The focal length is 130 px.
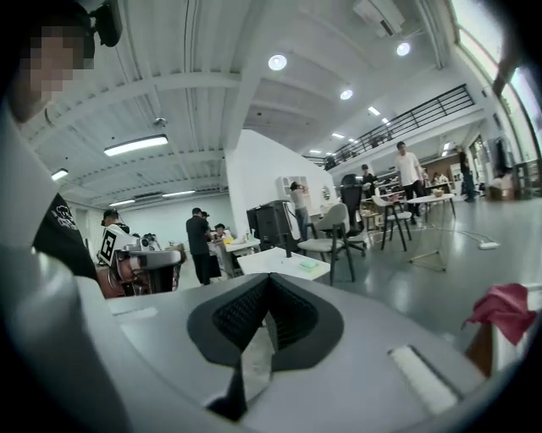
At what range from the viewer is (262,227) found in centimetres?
244.9

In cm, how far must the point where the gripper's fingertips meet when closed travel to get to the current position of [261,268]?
77.9

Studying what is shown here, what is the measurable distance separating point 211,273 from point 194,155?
259.5 cm

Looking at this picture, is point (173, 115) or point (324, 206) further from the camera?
point (324, 206)

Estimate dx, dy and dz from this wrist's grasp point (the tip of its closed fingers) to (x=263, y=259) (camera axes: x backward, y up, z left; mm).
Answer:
(-894, -346, 50)

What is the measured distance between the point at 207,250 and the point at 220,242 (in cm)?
31.1

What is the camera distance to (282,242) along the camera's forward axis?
2.201 meters

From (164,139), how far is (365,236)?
4.024m

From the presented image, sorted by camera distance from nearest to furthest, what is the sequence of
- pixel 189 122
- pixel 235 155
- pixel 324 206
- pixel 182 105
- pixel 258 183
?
pixel 182 105, pixel 189 122, pixel 235 155, pixel 258 183, pixel 324 206

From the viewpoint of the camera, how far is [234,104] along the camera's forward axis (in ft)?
4.693

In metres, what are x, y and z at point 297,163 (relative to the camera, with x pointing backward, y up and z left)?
(-4.326, 1.641, -0.946)

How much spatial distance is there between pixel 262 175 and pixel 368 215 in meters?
2.802

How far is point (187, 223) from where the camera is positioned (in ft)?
6.604

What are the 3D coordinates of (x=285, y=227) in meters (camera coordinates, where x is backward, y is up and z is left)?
(-2.303, -0.324, -0.272)

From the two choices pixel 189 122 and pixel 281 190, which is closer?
pixel 189 122

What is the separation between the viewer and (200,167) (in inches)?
134.74

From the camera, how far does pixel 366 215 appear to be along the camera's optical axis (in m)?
2.003

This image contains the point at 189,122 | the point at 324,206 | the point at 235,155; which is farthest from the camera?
the point at 324,206

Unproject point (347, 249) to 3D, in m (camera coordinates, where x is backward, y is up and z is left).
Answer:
(-1.029, -0.360, -0.692)

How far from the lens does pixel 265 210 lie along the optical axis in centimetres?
235.9

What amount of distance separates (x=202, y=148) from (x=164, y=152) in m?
0.888

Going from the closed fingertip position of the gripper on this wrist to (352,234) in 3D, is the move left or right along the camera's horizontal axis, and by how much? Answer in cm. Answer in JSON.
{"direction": "right", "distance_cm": 116.1}

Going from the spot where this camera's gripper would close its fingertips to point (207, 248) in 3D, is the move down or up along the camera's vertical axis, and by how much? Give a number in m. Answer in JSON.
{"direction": "down", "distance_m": 0.593}

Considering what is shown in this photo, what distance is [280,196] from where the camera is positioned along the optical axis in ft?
12.321

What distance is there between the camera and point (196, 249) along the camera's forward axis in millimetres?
1887

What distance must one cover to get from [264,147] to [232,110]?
7.796 feet

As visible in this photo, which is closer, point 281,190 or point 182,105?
point 182,105
